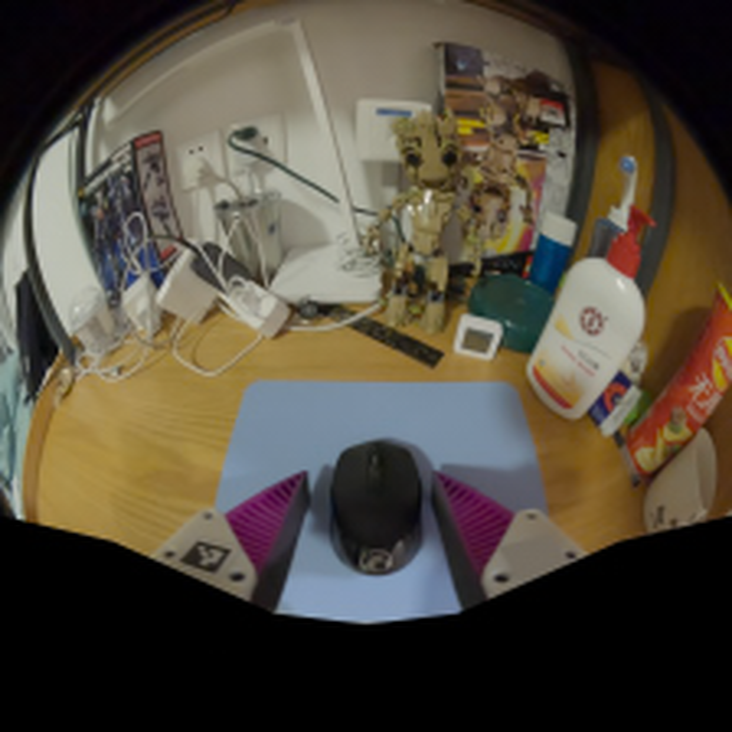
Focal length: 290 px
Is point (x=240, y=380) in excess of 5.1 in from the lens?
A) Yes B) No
A)

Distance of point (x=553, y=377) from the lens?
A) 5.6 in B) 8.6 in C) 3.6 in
B)

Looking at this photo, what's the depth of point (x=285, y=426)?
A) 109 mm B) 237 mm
B)

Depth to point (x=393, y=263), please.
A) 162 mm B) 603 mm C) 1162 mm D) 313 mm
D)

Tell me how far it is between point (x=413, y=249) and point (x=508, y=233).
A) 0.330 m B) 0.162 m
B)

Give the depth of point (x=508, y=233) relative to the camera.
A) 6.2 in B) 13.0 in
B)

